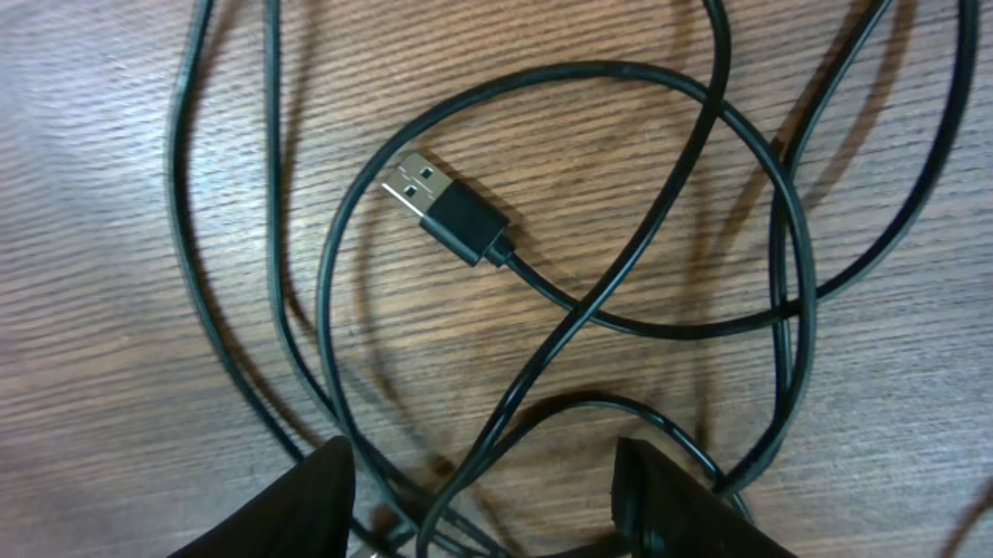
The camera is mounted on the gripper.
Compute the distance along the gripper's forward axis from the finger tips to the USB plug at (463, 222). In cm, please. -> about 4.4cm
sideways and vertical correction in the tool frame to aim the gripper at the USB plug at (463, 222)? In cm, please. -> left 0.7cm; up 3.3cm
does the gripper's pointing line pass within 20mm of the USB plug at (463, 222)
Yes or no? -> no
